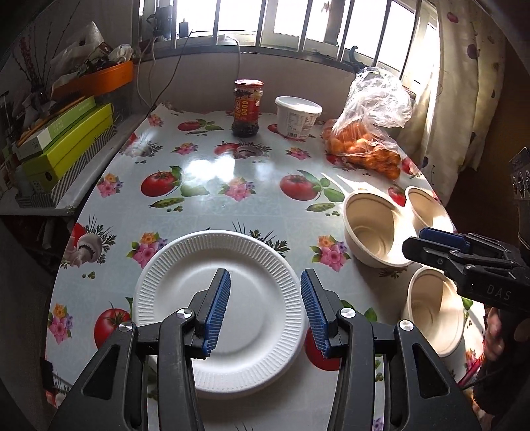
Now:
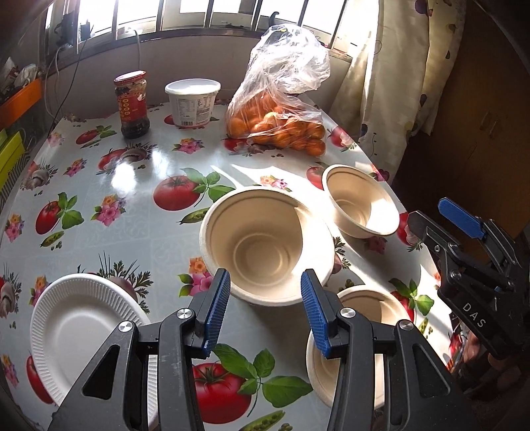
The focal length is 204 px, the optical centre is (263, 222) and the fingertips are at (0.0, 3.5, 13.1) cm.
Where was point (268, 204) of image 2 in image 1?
[374, 205]
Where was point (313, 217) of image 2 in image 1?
[403, 218]
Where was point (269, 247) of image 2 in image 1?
[371, 237]
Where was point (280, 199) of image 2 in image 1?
[382, 203]
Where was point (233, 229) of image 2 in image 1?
[350, 220]
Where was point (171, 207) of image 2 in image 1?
[297, 197]
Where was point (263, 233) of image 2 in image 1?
[367, 226]
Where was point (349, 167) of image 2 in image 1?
[420, 189]
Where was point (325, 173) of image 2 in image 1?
[407, 190]
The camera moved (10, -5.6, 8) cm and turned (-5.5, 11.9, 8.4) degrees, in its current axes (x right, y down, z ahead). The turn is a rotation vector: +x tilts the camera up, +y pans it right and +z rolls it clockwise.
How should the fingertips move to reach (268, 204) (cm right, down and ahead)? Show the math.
Same point in image 1: (374, 205)
Lens distortion: too large to triangulate
Depth by eye ≈ 23.2 cm
Right of the camera = (x - centre x) × depth / focal length = (268 - 263) × 23.2 / 204 = 0.6 cm
Down from the camera = (y - centre y) × depth / focal length = (204 - 222) × 23.2 / 204 = -2.0 cm
Offset = (right, down, depth) - fingertips = (0.6, -2.0, 23.2) - (0.0, 3.5, 13.1) = (0.6, -5.5, 10.1) cm
If I closed now, would that point be between the fingertips? no
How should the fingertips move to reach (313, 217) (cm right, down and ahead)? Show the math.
Same point in image 1: (403, 218)
Lens distortion: too large to triangulate
Depth by eye ≈ 22.0 cm
Right of the camera = (x - centre x) × depth / focal length = (313 - 263) × 22.0 / 204 = 5.4 cm
Down from the camera = (y - centre y) × depth / focal length = (217 - 222) × 22.0 / 204 = -0.5 cm
Offset = (right, down, depth) - fingertips = (5.4, -0.5, 22.0) - (0.0, 3.5, 13.1) = (5.4, -4.0, 8.9) cm
If I closed now, would that point be between the fingertips? no
